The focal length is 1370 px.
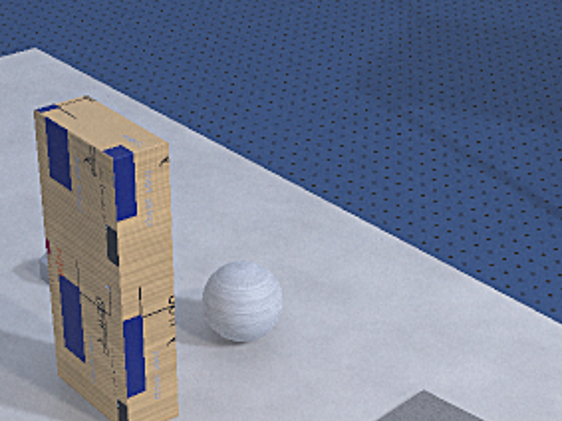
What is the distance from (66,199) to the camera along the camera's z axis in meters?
0.832

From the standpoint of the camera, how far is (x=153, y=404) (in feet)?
2.832

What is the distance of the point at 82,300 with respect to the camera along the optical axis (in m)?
0.856

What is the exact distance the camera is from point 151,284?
824mm

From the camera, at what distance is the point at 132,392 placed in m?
0.847

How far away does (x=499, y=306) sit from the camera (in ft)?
3.308

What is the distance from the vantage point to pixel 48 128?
2.699 feet

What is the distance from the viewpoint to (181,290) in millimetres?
1024
